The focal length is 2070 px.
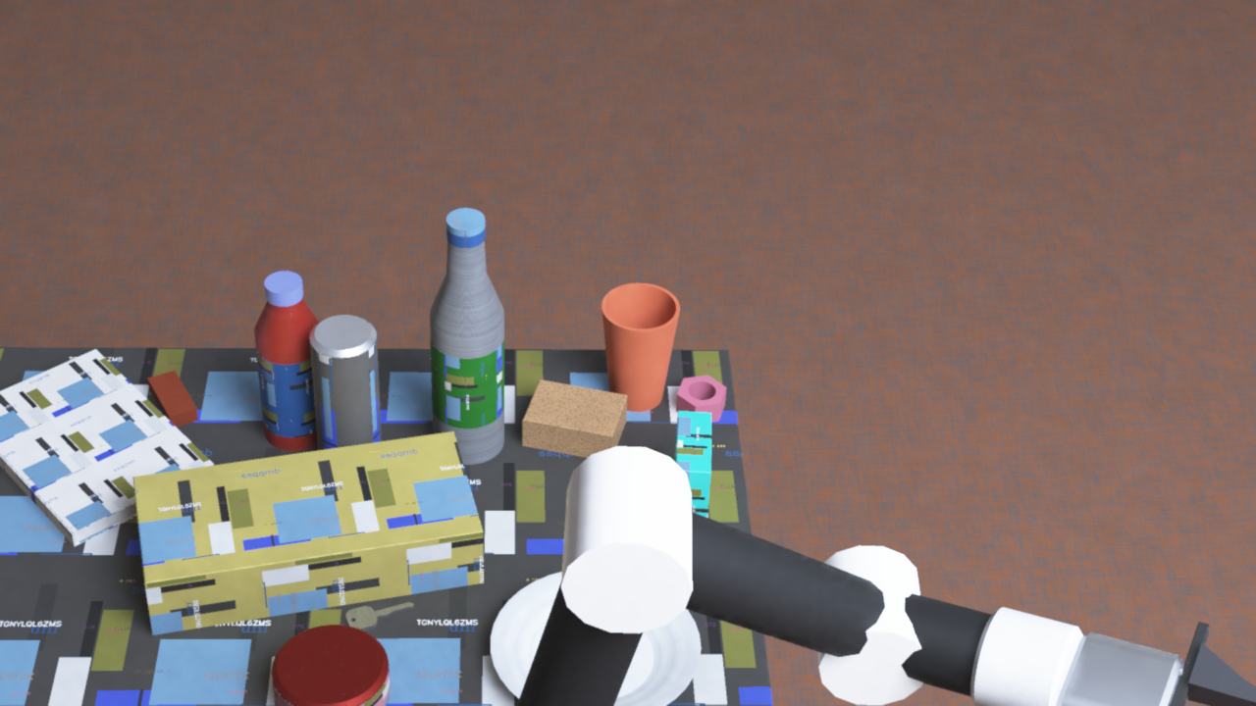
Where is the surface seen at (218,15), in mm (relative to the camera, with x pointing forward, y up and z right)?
(3483, 569, -689)

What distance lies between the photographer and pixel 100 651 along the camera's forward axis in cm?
155.6

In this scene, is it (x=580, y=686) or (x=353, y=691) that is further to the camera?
(x=353, y=691)

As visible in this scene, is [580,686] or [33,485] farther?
[33,485]

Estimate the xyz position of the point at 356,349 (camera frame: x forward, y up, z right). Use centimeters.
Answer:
(163.4, 0.3, -21.4)

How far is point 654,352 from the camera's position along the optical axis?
1.743 meters

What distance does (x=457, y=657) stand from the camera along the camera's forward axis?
156.5cm

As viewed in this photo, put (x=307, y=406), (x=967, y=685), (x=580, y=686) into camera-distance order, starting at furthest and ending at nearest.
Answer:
(x=307, y=406), (x=967, y=685), (x=580, y=686)

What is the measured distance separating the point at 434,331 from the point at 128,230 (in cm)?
146.9

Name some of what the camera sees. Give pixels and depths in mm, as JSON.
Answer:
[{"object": "box", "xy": [573, 419], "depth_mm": 1735}]

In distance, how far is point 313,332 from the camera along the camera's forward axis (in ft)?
5.406

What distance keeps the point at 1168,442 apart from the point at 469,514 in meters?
1.402

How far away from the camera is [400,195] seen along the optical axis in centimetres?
309.8

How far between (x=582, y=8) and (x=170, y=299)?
1.011 meters

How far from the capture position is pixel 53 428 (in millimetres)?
1724

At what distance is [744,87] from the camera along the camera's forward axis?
3.370m

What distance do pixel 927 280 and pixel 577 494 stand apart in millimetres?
2032

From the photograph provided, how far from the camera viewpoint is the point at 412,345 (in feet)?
9.269
